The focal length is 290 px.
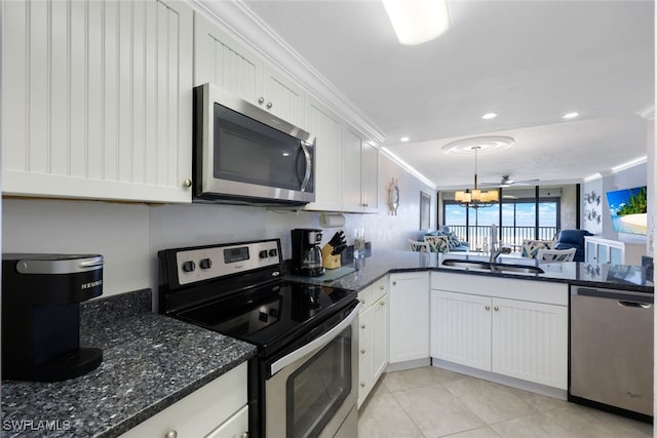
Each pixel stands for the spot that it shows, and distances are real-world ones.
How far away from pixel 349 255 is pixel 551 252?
318 centimetres

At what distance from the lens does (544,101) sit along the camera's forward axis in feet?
7.27

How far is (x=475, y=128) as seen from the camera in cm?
288

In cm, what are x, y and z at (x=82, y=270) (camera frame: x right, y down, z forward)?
(-64, 13, 75)

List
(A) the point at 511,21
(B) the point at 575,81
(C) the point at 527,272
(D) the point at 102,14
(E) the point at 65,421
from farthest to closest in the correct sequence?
(C) the point at 527,272
(B) the point at 575,81
(A) the point at 511,21
(D) the point at 102,14
(E) the point at 65,421

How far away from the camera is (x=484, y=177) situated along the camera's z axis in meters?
7.37

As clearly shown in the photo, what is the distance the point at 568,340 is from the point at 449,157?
365 cm

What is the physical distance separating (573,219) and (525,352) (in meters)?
8.21

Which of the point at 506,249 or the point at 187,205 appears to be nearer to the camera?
the point at 187,205

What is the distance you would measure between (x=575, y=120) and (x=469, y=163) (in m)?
2.91

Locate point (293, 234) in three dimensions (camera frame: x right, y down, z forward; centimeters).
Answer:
(-26, 11, 206)

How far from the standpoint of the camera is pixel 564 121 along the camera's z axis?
2.66 metres

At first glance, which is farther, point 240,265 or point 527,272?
point 527,272

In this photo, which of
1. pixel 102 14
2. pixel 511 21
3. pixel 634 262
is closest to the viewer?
pixel 102 14

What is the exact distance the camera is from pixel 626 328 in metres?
1.80

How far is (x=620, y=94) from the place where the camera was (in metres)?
2.11

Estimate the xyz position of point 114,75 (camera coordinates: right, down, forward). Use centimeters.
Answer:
(-66, -44, 89)

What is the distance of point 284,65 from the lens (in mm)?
1639

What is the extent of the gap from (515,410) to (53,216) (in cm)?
273

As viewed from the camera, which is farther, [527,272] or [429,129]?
[429,129]

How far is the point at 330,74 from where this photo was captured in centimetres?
186

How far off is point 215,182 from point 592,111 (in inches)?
120

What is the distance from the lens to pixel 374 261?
2.71 metres
